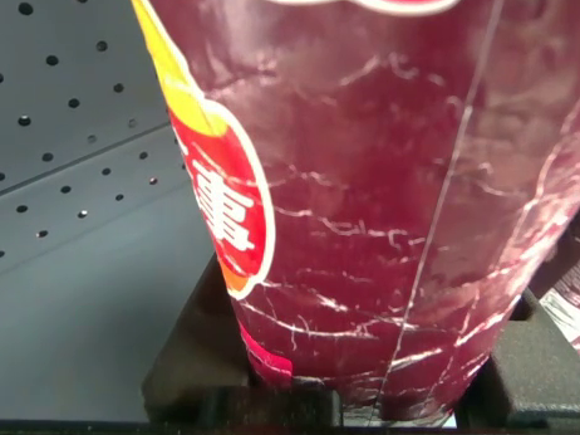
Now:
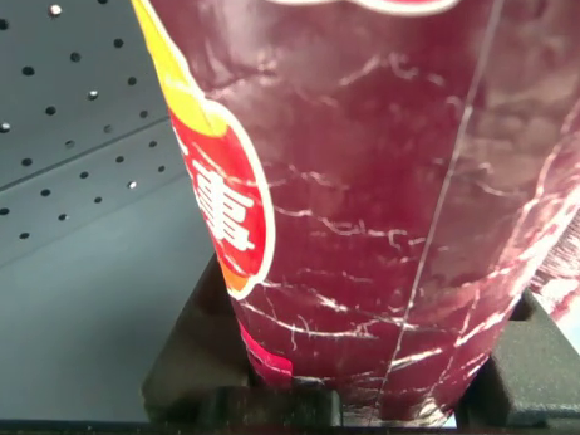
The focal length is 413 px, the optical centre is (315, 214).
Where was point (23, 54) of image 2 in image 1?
[46, 42]
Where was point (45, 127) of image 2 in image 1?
[67, 121]
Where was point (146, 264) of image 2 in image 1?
[168, 267]
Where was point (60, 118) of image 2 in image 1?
[83, 112]
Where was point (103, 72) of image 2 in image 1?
[129, 64]
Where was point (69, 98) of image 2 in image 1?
[93, 91]
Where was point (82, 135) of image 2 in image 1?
[105, 129]
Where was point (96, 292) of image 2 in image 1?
[115, 296]
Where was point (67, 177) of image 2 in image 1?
[88, 174]
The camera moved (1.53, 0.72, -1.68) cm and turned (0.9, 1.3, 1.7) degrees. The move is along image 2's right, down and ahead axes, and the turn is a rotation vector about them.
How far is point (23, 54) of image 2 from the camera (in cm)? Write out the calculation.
Same point in image 1: (46, 42)
Lens distortion: small
With the camera's turn undone = (46, 42) rotated by (-0.9, -1.3, -1.7) degrees = (29, 55)
Shift in x = 29 - 23 = 6 px, too small to triangulate
Depth ≈ 20.5 cm
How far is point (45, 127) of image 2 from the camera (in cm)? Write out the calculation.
Same point in image 1: (67, 121)
Lens distortion: small
With the camera's turn undone = (67, 121) rotated by (-0.9, -1.3, -1.7) degrees = (52, 134)
Shift in x = 52 - 45 = 7 px, too small to triangulate
Depth ≈ 23.4 cm
